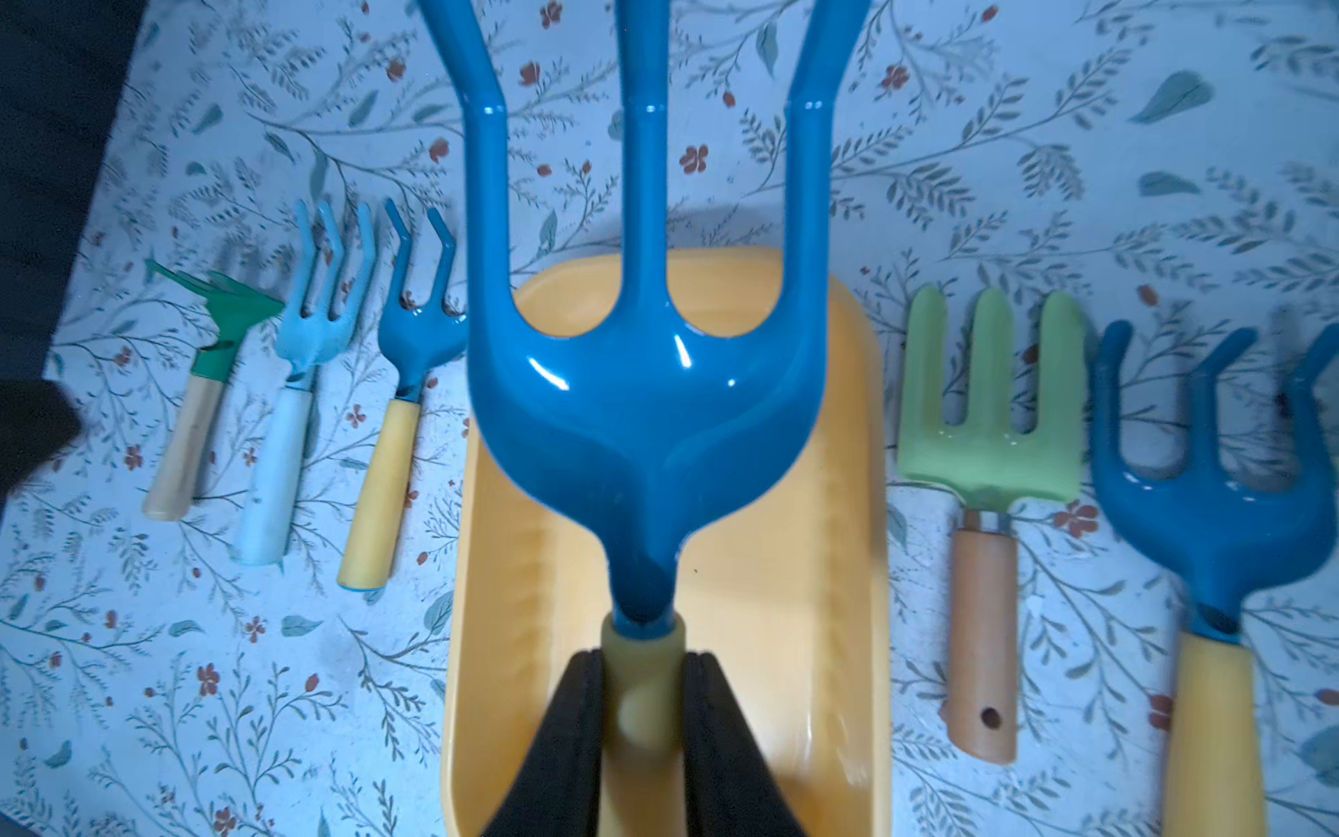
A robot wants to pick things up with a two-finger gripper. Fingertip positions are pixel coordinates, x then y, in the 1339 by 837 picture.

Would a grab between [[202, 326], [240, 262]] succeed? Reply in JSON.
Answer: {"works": true}

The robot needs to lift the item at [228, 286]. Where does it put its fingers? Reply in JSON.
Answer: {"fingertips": [[199, 347], [242, 249]]}

